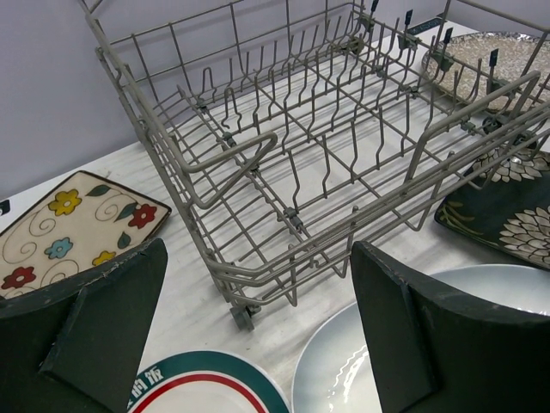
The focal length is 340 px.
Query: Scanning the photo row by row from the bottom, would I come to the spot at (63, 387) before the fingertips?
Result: Yes
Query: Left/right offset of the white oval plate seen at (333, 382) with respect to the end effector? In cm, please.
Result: 6.7 centimeters to the right
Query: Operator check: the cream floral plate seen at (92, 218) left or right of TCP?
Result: Left
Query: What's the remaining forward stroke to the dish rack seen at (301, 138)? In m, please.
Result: 0.363 meters
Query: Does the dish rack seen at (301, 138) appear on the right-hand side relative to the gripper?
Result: Yes
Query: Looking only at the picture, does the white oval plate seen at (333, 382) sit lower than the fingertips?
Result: Yes
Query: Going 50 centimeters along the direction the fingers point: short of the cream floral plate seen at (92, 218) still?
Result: No
